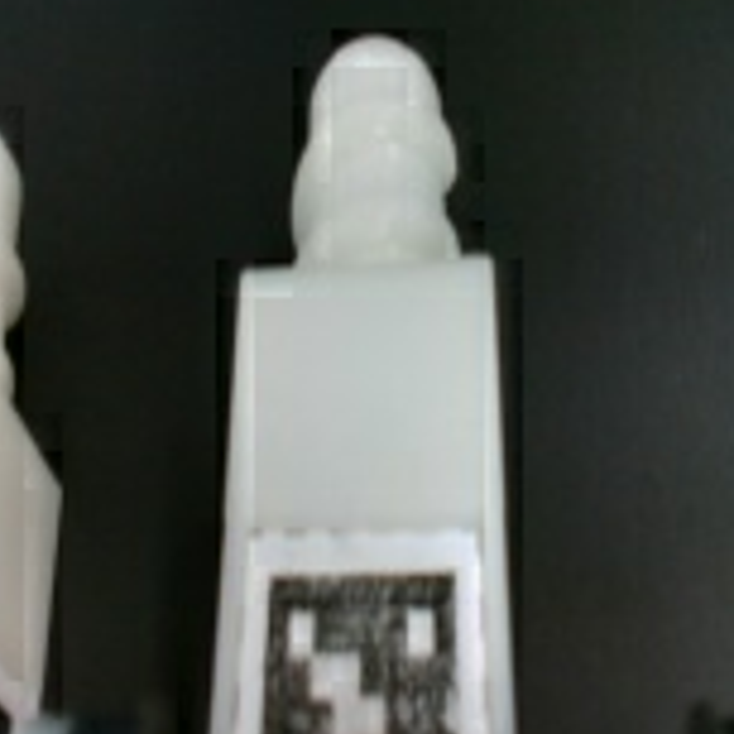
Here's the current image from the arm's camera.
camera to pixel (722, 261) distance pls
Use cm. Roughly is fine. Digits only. 12
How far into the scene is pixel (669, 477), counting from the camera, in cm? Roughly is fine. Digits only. 11
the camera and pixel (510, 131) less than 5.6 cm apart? No
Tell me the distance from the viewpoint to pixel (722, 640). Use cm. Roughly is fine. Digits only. 10
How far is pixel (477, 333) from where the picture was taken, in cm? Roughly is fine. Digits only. 9
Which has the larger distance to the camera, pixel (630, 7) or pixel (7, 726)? pixel (630, 7)
